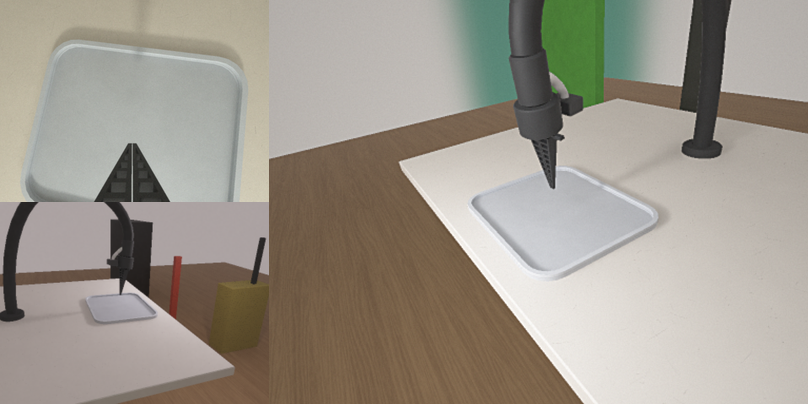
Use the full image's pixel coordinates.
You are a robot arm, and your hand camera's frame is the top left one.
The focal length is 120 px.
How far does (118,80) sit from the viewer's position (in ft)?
0.630

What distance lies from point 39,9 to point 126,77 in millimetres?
216

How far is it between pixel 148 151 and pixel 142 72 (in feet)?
0.410

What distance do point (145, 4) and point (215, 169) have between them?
0.955 ft

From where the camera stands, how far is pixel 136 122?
0.183m

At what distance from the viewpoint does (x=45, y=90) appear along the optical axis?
0.188 metres

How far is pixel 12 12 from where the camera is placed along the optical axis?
221 mm

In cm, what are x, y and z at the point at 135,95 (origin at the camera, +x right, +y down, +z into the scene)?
(0.1, -0.9, 18.8)

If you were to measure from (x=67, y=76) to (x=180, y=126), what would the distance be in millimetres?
202

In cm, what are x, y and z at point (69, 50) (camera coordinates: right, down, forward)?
(-11.5, -8.9, 20.3)

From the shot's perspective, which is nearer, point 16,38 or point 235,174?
point 235,174

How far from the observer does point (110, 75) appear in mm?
194

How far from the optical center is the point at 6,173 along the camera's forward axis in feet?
0.620

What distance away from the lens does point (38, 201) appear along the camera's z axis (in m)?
0.173

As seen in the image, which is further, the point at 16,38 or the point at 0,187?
the point at 16,38

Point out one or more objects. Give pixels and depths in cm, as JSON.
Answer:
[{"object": "tray", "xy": [142, 109], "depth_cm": 18.5}]

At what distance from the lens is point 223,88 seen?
0.182 meters
